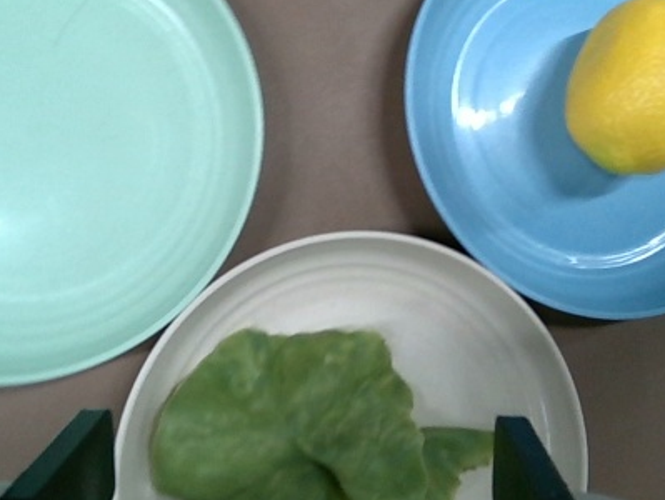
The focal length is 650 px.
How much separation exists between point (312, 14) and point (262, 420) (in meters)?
0.180

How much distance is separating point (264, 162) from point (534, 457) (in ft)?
0.625

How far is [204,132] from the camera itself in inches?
10.92

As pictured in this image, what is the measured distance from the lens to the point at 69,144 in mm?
273

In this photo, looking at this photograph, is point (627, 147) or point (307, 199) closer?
point (627, 147)

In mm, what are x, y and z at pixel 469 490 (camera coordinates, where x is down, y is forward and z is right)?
(105, 289, 60)

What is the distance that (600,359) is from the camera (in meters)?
0.310

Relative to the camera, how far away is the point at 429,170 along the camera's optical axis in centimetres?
27.2

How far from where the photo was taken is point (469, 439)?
11.21 inches

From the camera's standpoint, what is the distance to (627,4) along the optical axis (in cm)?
26.7

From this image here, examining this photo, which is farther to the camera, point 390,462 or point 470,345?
point 470,345

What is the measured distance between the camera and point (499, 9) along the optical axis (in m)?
0.299

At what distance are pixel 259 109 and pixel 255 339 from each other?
0.315ft

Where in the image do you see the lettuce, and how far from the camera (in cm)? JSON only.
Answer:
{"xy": [290, 437], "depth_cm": 26.4}

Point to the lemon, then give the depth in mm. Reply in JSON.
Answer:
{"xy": [645, 82], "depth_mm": 250}

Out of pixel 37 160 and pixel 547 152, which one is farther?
pixel 547 152

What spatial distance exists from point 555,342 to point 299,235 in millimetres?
132

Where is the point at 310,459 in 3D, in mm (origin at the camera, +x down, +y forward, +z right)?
(85, 269, -9)

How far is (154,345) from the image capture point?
279 mm
